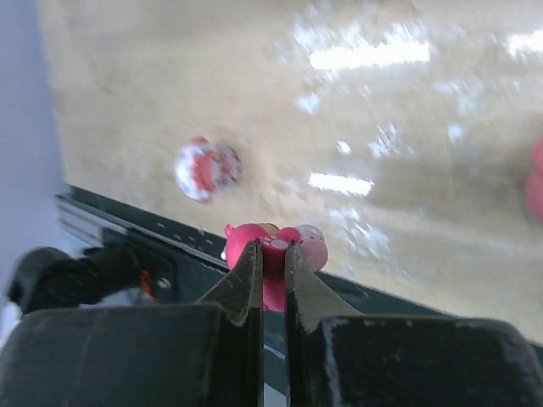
farther from camera (the surface at x=389, y=47 vs the surface at x=201, y=248) - The surface at x=201, y=248.
lens-to-surface at x=492, y=253 distance - 0.205 m.
lens-to-surface at x=251, y=49 distance - 0.287 m.
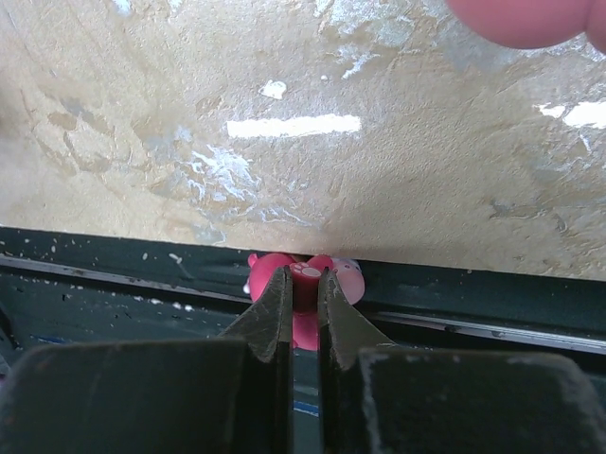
farther from camera (the surface at x=274, y=432 vs the surface at x=543, y=400) - The surface at x=274, y=432.
lens-to-surface at x=526, y=74 distance - 0.106 m.
lens-to-surface at x=422, y=201 distance - 0.136 m.
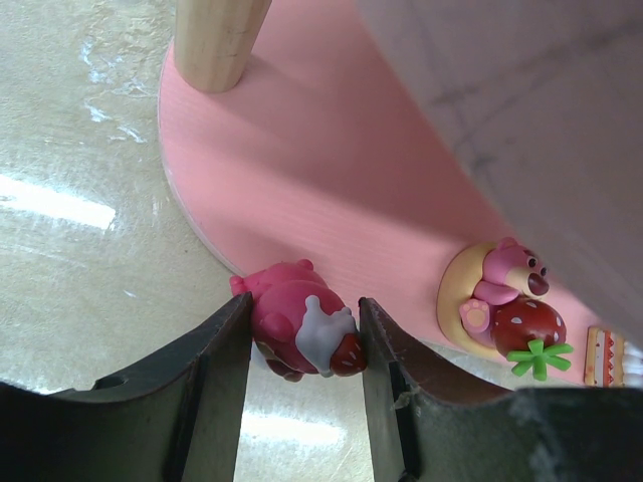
farther from camera (the surface at x=458, y=196 vs the surface at x=175, y=62) - The surface at x=458, y=196.
lens-to-surface at x=64, y=24 distance - 0.176 m.
lens-to-surface at x=381, y=385 distance - 0.094 m.
